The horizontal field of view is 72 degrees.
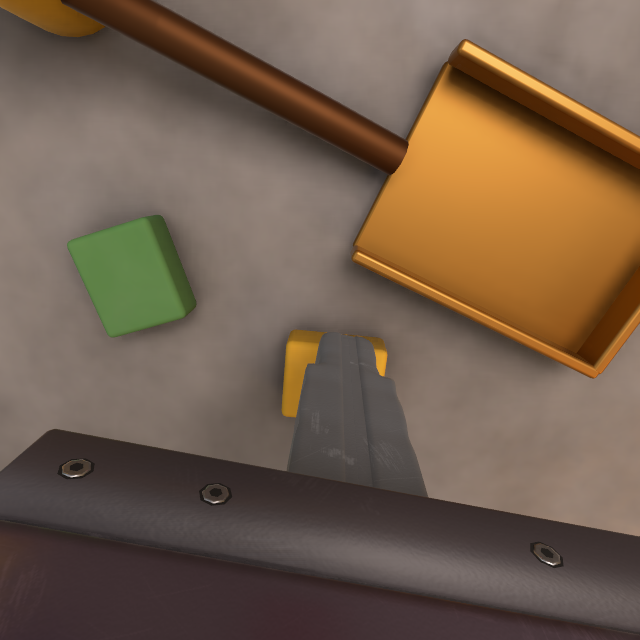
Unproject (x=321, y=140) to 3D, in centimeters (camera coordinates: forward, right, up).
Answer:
(20.5, 0.1, 8.4)

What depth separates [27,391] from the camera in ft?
0.824

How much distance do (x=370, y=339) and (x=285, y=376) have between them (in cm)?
4.7

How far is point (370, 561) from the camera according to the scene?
0.193 feet

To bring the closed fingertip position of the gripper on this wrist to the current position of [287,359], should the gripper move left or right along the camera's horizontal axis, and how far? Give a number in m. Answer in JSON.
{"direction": "left", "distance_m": 0.025}

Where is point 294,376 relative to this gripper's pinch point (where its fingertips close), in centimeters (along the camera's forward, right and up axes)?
(3.3, -2.2, -1.1)

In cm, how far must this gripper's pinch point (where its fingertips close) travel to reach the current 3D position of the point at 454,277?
7.5

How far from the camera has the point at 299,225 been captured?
217mm

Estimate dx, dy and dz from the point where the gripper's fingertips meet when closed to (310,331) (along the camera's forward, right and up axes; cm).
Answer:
(4.5, -1.4, 1.1)

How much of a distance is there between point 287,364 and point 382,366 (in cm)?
4.7

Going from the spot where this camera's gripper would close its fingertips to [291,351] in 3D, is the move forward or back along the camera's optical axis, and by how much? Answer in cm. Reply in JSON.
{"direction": "forward", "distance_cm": 2.9}

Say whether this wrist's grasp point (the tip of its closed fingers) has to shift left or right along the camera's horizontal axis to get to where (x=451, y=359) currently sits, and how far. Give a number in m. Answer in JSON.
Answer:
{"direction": "right", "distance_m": 0.061}

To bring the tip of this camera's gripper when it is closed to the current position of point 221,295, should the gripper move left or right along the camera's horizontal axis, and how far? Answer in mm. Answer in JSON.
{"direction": "left", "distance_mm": 61}

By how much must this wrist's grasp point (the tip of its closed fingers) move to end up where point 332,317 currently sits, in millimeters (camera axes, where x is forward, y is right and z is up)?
(46, -3, 19)

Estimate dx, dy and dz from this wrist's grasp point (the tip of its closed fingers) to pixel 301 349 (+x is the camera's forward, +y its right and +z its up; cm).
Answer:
(2.9, -1.8, 0.3)

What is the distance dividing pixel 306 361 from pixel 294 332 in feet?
0.062

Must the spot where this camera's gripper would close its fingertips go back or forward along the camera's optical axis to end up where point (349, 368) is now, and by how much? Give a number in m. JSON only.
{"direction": "back", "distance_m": 0.037}

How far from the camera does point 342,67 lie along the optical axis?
19.6 cm

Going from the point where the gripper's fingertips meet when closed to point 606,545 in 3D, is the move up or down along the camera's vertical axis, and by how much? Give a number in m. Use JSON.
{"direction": "down", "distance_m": 0.019}

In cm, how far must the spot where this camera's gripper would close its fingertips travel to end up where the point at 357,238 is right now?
6.4
